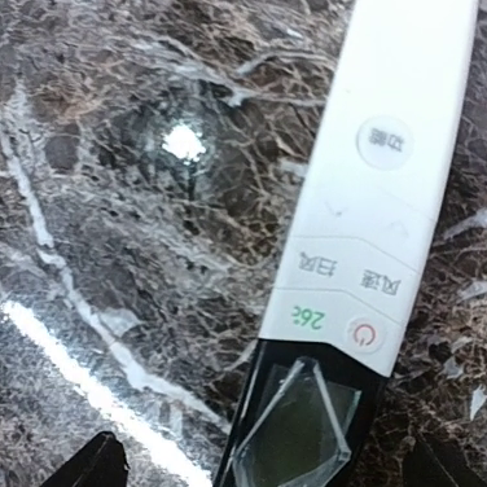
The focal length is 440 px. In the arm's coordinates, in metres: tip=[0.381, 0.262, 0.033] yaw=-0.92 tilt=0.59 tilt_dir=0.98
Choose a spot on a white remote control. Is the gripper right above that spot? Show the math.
White remote control: pixel (359, 240)
Where the gripper would land: (266, 459)
Offset right in the picture: about 0.020 m
Offset up in the picture: about 0.050 m
Picture right, in the arm's axes = (cos(yaw), sin(yaw)) = (cos(-0.92), sin(-0.92)) = (0.606, -0.796)
Picture up, in the arm's axes = (-sin(yaw), cos(yaw)) = (0.796, 0.606)
Move = offset right * picture right + offset up * picture up = 0.020 * (0.606, -0.796) + 0.050 * (0.796, 0.606) = (0.052, 0.014) m
Target = tip + move = (0.381, 0.262) + (0.052, 0.014) = (0.433, 0.276) m
Distance to move = sqrt(0.052^2 + 0.014^2) = 0.054 m
Lined up (within 0.02 m)? 0.054 >= 0.02, so no
